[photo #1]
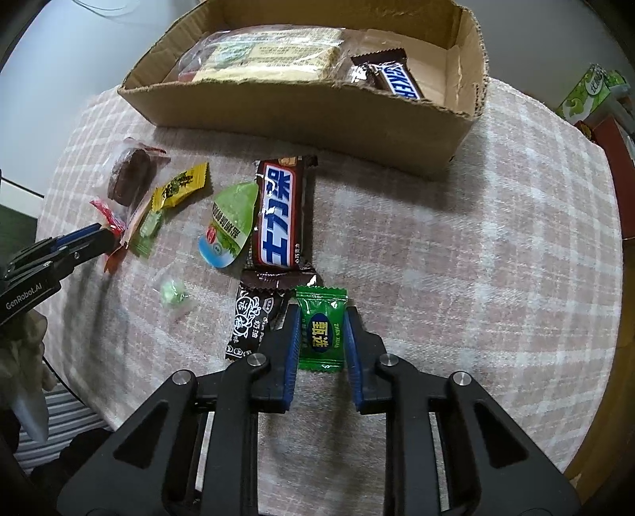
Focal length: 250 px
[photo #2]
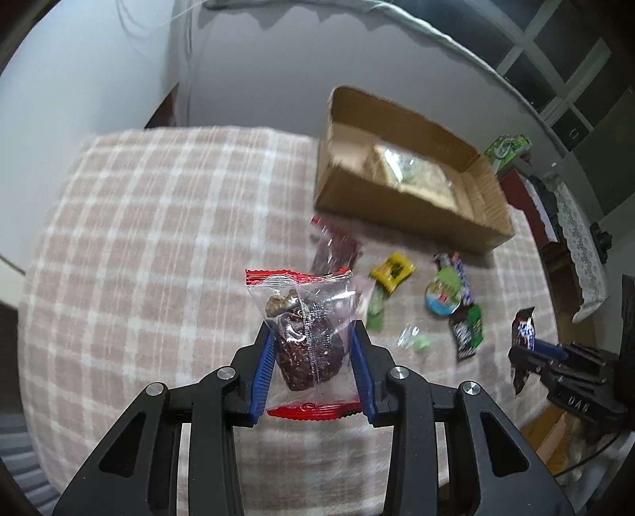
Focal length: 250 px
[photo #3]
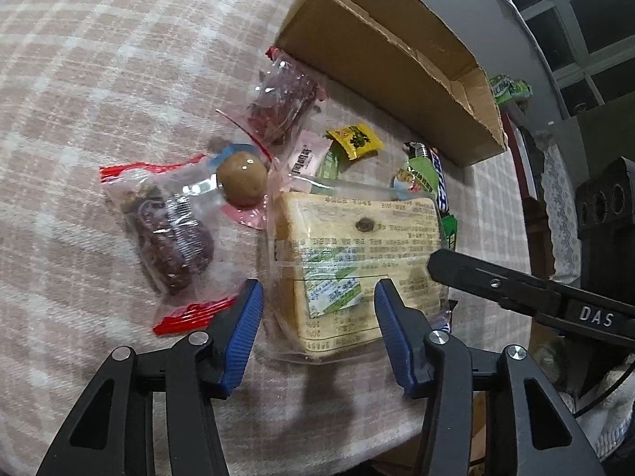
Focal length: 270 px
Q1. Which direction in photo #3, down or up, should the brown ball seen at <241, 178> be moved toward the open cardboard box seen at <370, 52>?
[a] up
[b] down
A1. a

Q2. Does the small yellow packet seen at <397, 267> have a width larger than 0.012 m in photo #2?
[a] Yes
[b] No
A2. a

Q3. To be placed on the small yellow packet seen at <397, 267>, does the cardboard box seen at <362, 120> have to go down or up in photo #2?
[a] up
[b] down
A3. b

